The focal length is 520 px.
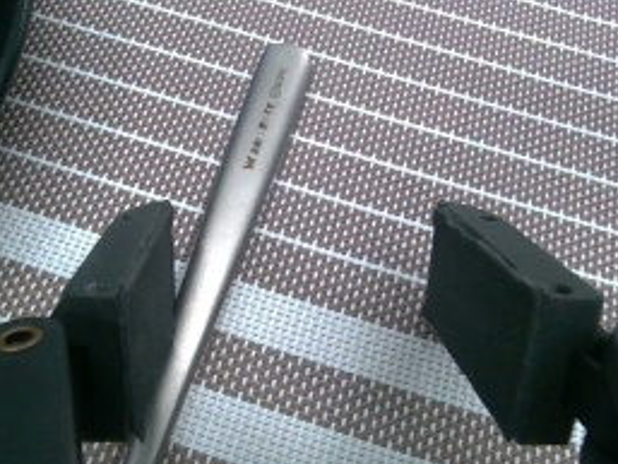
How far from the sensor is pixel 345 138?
0.415 feet

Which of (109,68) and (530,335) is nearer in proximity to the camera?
(530,335)

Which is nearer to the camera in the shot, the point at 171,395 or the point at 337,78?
the point at 171,395

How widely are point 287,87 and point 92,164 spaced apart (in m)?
0.048

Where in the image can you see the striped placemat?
(470, 78)

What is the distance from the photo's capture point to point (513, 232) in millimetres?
84

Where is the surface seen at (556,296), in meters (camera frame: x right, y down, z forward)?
(0.030, 0.008, 0.067)

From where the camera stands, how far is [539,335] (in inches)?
2.72

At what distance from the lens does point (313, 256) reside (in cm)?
11.5

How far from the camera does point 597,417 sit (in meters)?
0.068

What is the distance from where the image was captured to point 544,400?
0.073 m

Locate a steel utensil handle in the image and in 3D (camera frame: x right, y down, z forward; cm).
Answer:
[234, 222], at (-1.6, -0.2, 11.0)

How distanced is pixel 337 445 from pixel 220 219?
1.98 inches

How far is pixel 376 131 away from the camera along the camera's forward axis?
0.421 ft

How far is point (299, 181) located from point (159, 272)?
0.050m

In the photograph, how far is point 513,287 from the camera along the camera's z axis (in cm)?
7.2

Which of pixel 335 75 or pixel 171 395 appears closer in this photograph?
pixel 171 395

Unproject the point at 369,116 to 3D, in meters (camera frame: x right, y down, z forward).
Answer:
(0.014, -0.028, 0.130)

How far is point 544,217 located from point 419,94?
0.042m
